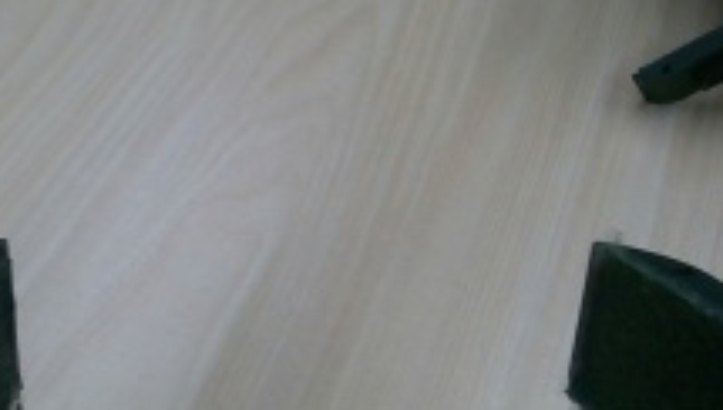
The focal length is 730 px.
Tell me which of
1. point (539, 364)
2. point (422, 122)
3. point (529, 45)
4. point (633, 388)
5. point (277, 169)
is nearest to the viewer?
point (633, 388)

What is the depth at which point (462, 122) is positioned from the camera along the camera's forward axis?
0.977 feet

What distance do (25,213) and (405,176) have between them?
138mm

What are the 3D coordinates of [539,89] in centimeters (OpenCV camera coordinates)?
(7.0, -4.7, 31.5)

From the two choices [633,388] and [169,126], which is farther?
[169,126]

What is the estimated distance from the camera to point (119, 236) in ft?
0.790

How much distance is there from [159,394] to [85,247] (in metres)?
0.058

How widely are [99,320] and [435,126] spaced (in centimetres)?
14.8

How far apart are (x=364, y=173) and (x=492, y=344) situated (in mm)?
76

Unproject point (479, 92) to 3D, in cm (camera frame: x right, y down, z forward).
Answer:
(4.6, -4.5, 30.8)

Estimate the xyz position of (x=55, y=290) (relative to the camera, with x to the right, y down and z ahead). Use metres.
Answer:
(-0.100, 0.028, 0.226)

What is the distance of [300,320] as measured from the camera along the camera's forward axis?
23.8 centimetres

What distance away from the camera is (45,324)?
0.718 feet

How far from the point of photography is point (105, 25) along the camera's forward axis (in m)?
0.292

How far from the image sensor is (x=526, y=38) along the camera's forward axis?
1.084ft

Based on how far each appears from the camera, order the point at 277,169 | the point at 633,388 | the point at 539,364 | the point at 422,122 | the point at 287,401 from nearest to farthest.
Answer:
the point at 633,388
the point at 287,401
the point at 539,364
the point at 277,169
the point at 422,122

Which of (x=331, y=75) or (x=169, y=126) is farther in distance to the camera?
(x=331, y=75)

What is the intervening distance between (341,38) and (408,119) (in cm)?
4.8

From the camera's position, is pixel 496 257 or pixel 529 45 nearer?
pixel 496 257

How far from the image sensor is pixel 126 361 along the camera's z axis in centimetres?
21.8

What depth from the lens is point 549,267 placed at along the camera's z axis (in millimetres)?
269

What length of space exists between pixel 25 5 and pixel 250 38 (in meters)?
0.096

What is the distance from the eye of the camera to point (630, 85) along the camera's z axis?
325 millimetres
